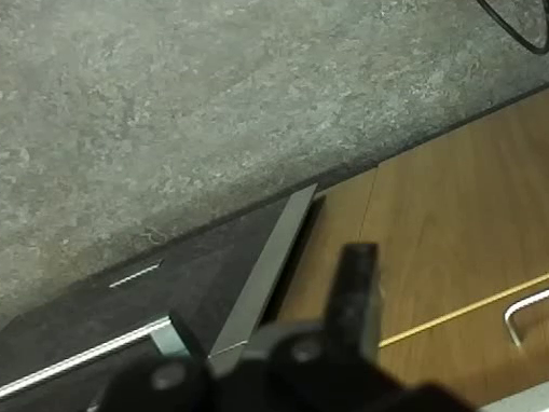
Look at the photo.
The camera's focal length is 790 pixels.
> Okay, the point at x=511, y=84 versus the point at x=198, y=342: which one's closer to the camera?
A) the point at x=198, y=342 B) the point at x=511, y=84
A) the point at x=198, y=342
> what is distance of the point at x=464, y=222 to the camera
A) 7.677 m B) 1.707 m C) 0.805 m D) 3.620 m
C) 0.805 m
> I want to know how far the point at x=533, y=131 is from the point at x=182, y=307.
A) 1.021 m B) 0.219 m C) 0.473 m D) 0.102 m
C) 0.473 m
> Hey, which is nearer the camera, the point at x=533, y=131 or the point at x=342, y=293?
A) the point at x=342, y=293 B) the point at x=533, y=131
A) the point at x=342, y=293
